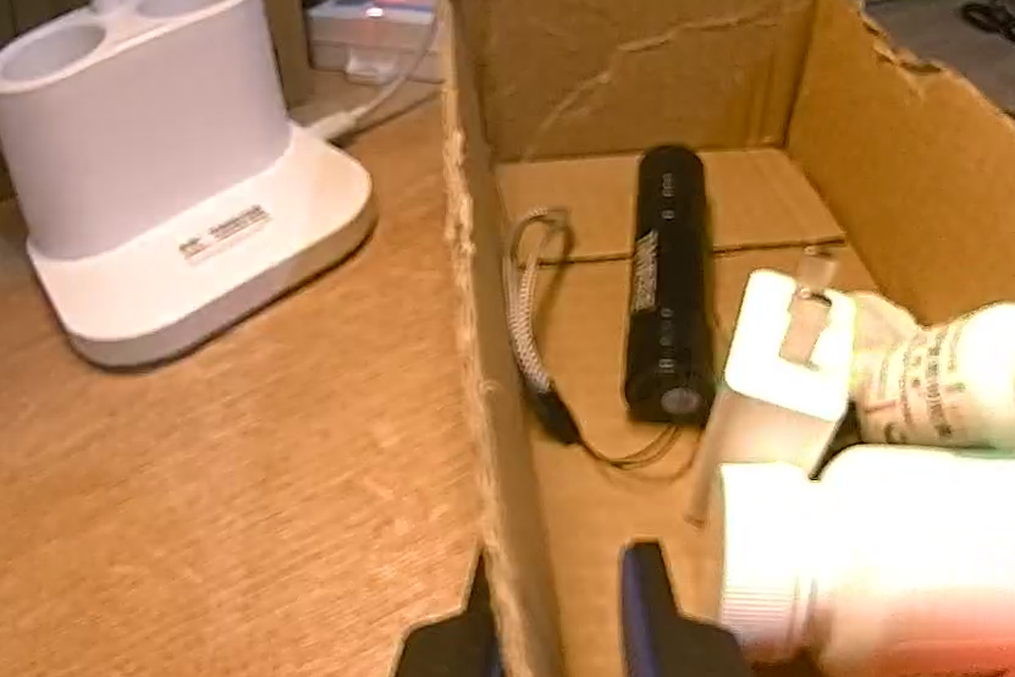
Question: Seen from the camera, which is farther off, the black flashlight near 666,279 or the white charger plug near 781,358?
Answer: black flashlight

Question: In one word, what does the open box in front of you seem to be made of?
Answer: Cardboard

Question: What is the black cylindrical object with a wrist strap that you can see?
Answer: It looks like a small flashlight.

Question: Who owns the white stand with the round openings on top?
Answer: I can't tell from the photo who owns it.

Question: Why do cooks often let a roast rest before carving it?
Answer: Resting helps the meat hold on to its juices when it is cut.

